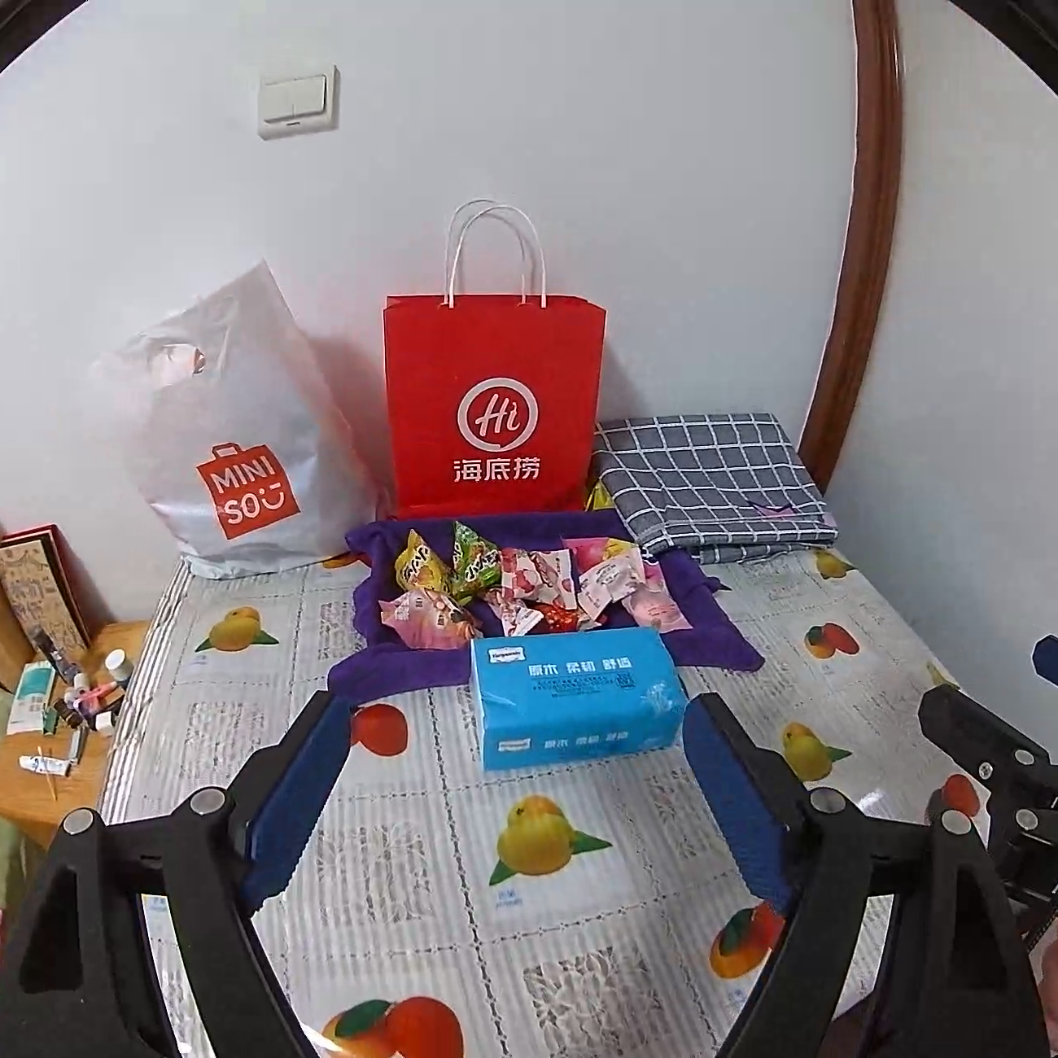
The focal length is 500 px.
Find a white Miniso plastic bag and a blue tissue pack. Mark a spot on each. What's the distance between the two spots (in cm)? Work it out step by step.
White Miniso plastic bag: at (233, 456), depth ≈ 42.1 cm
Blue tissue pack: at (575, 697), depth ≈ 34.2 cm
Gap in the image plane ≈ 37.0 cm
Depth gap = 42.1 − 34.2 = 7.9 cm
Total distance = √(gap in the image plane² + depth gap²) = √(37.0² + 7.9²) = 37.8 cm
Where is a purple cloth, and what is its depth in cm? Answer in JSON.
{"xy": [380, 672], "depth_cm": 38.8}
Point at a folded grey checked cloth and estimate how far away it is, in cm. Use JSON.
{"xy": [714, 489], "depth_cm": 61.5}
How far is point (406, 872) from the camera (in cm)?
28.1
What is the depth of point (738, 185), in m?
0.468
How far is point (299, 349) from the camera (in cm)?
41.2
